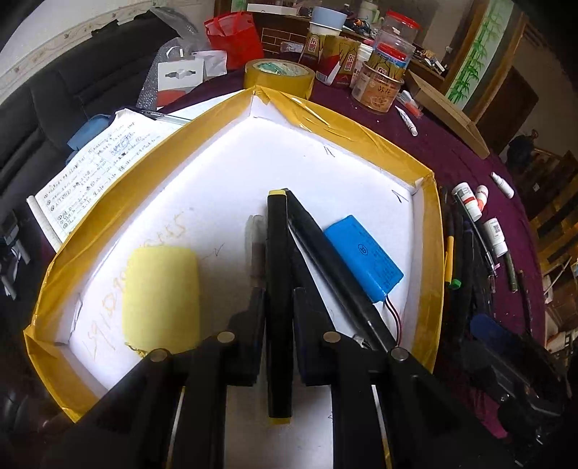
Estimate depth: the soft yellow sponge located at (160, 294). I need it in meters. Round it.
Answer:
Somewhere near 0.11 m.
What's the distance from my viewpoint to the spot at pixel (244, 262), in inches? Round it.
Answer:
Looks like 6 in.
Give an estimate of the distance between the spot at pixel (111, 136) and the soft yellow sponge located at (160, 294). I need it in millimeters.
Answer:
Roughly 219 mm in a straight line.
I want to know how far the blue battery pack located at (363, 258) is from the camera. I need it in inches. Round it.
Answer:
Roughly 6 in.
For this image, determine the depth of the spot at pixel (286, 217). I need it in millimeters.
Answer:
I'd estimate 145 mm.
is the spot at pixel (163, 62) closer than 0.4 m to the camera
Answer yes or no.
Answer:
no
